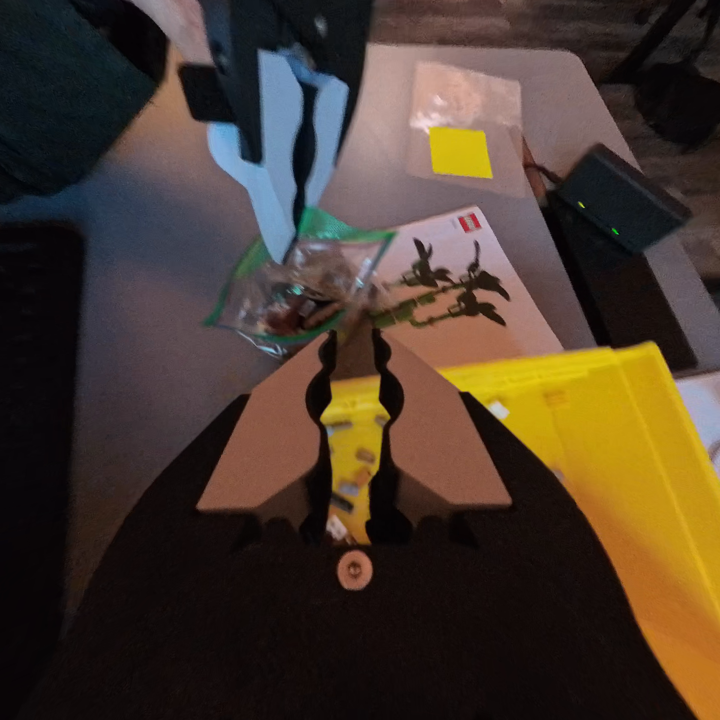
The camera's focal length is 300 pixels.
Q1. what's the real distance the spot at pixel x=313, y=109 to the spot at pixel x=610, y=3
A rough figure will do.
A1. Around 124 in

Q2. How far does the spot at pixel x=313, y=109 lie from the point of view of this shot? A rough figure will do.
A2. Around 6 in

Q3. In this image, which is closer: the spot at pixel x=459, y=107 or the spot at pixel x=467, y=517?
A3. The spot at pixel x=467, y=517

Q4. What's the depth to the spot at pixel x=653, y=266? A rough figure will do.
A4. Around 15 in

